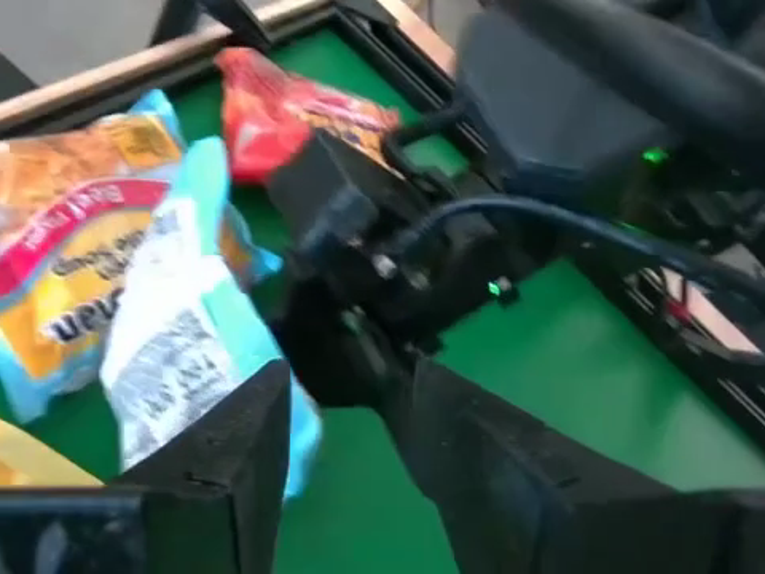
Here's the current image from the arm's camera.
Operator: If a line-scan sensor read this frame column by column starting from the left edge, which would it capture first, the red Maruchan noodle packet at (279, 104) or the beef packet at (42, 201)?
Robot: The beef packet
Operator: In standard image coordinates, is the x value of the beef packet at (42, 201) greater than half the image width?
Robot: No
Operator: A time-of-flight sensor at the camera times light round trips. Which gives the shorter round trip: the beef packet at (42, 201) or the red Maruchan noodle packet at (279, 104)?
Robot: The beef packet
Operator: A robot reported the beef packet at (42, 201) as the less distant object compared with the red Maruchan noodle packet at (279, 104). Was that report accurate?
Robot: Yes
